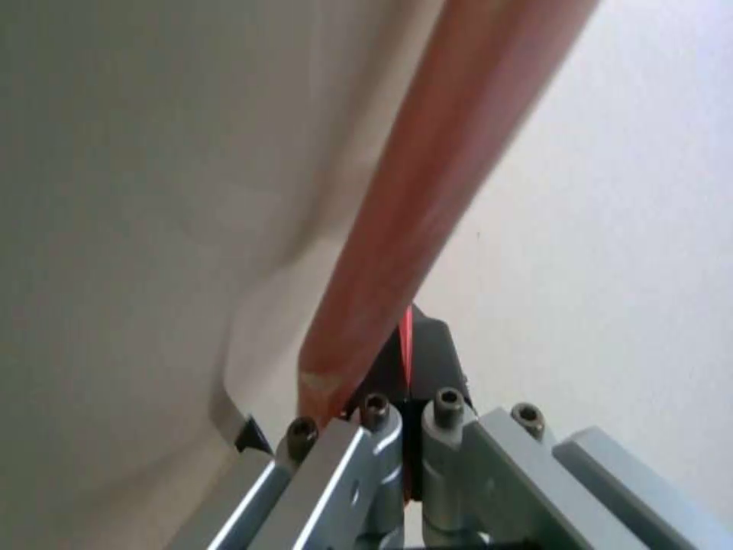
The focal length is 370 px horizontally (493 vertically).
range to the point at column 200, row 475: 612 mm
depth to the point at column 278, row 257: 611 mm
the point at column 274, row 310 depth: 706 mm
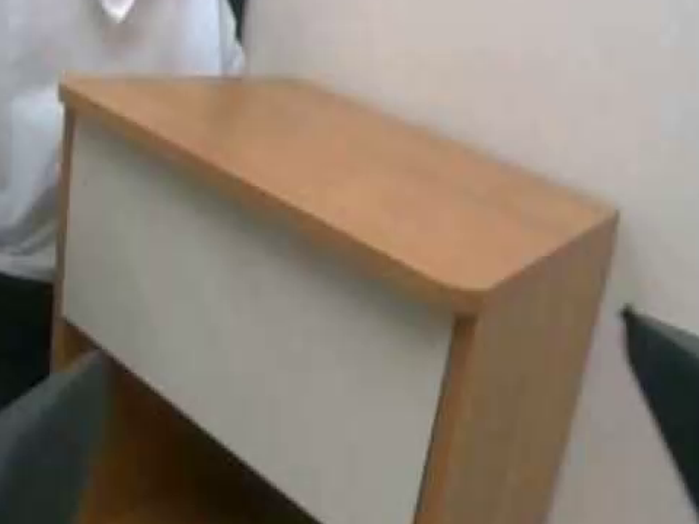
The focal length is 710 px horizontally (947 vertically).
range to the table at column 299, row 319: 488 mm
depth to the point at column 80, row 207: 615 mm
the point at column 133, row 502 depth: 815 mm
